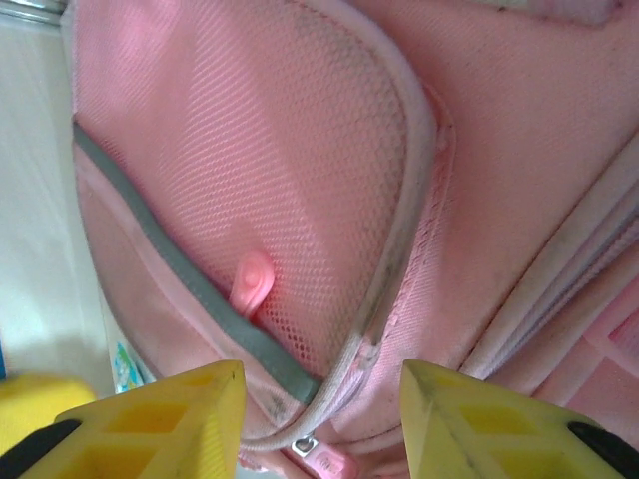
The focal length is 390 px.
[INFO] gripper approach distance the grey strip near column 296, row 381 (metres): 0.01
